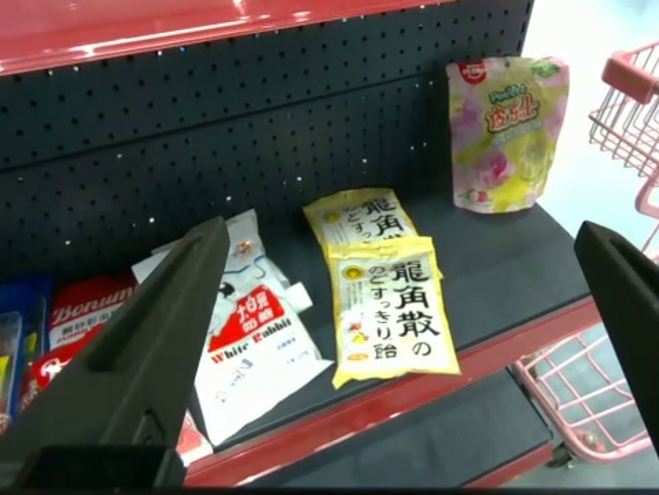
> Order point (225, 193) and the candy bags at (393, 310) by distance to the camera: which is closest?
The candy bags at (393, 310)
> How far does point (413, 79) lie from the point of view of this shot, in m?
0.584 m
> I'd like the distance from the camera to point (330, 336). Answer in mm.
506 mm
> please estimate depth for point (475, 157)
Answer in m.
0.598 m
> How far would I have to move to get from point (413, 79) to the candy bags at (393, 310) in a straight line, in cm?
30.4 cm
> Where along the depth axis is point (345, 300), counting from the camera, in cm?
52.0 cm
